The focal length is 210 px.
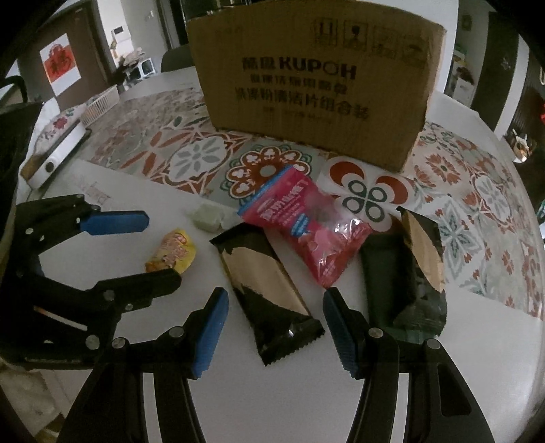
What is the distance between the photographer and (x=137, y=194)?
19.1 cm

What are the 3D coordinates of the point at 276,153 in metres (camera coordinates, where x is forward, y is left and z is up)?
(0.200, -0.001, 0.081)

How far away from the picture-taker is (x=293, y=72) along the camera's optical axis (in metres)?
0.135

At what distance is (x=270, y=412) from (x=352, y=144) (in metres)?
0.217

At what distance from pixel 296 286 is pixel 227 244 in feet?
0.175

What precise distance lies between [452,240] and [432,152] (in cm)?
13.0

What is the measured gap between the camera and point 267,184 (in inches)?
5.78

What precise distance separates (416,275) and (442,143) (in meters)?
0.240

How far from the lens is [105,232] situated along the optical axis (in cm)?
12.1

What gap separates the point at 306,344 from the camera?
107 millimetres

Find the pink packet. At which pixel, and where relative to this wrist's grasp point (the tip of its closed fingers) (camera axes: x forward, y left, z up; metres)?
[307, 229], offset (-0.006, -0.017, 0.040)

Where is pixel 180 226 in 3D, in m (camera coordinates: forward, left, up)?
(0.162, 0.079, 0.007)

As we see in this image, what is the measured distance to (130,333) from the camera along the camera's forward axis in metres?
0.117

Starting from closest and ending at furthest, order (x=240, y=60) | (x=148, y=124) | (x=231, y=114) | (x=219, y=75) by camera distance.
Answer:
1. (x=240, y=60)
2. (x=219, y=75)
3. (x=231, y=114)
4. (x=148, y=124)

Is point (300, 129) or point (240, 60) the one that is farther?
point (300, 129)

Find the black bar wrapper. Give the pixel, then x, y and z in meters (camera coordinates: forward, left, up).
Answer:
[268,290], at (0.120, 0.004, -0.032)

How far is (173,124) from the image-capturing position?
273 millimetres

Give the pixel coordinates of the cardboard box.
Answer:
(313, 85)

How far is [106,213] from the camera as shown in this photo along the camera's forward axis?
0.386 ft

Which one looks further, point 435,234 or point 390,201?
point 390,201
